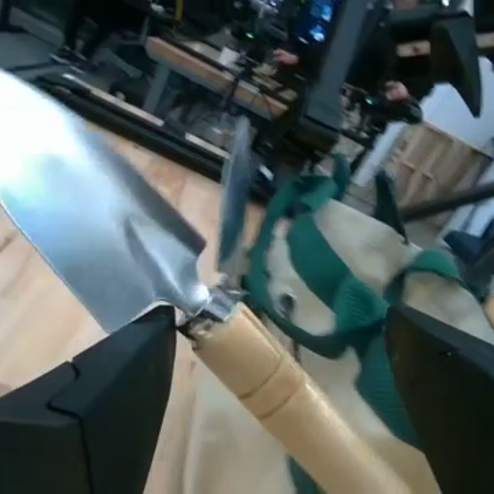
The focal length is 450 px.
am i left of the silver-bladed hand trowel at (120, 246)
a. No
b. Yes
a.

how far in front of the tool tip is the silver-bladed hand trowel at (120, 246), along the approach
0.7 cm

